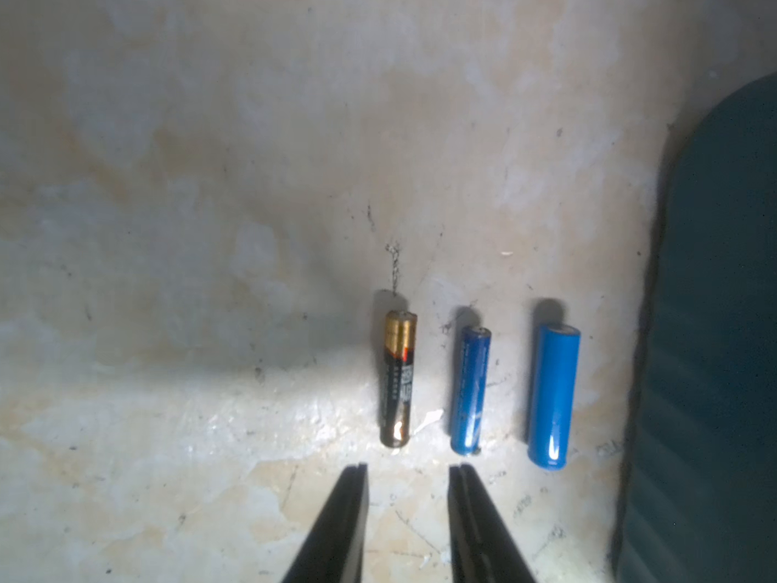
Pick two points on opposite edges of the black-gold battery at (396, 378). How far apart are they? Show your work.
Actual size ≈ 4.5 cm
Edges: (392, 448), (401, 310)
Size in the image = √((401 - 392)² + (448 - 310)²) = 138 px
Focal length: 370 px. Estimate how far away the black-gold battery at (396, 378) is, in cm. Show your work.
Distance = focal length · actual size / size in the image = 370 · 4.5 / 138 = 12.1 cm
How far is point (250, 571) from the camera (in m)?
0.131
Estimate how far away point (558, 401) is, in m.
0.129
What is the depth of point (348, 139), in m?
0.115
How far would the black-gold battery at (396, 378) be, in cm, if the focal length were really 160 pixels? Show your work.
Distance = focal length · actual size / size in the image = 160 · 4.5 / 138 = 5.2 cm
